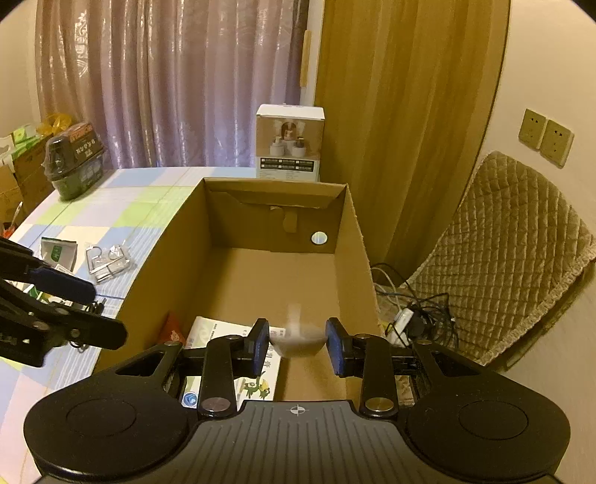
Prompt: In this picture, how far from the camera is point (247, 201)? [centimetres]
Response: 40.3 centimetres

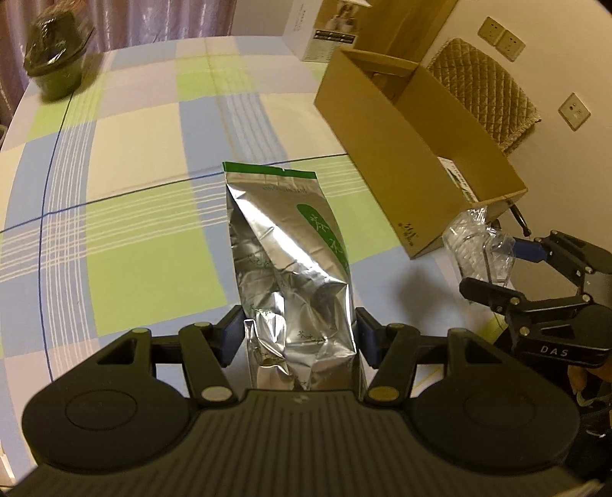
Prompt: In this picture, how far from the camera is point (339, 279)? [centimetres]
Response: 13.5 centimetres

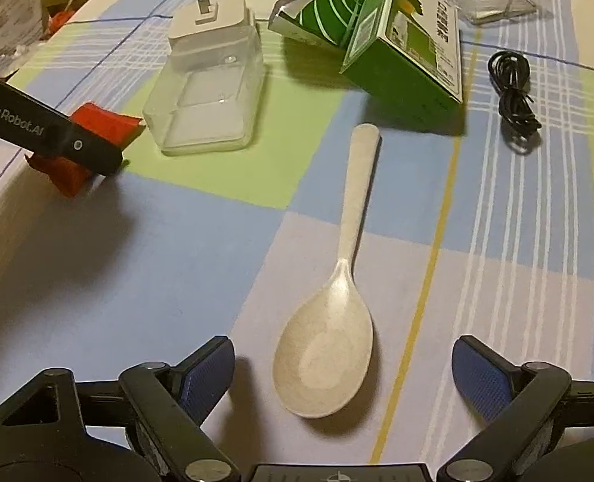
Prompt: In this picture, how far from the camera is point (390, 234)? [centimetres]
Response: 19.5 centimetres

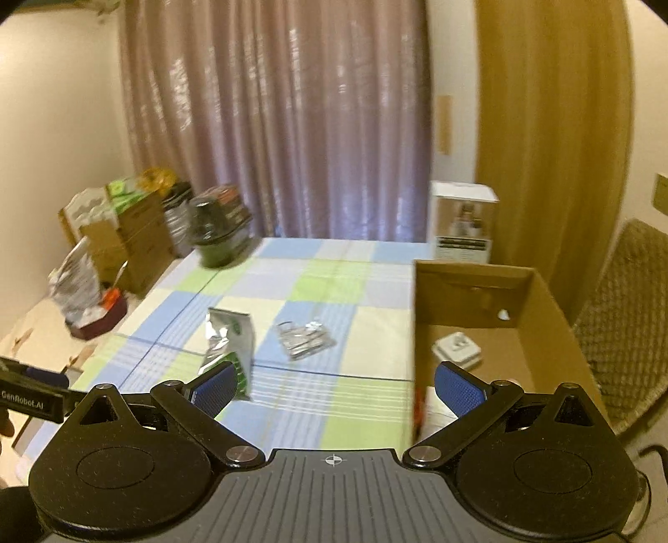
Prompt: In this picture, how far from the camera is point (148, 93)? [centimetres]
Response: 141.7 centimetres

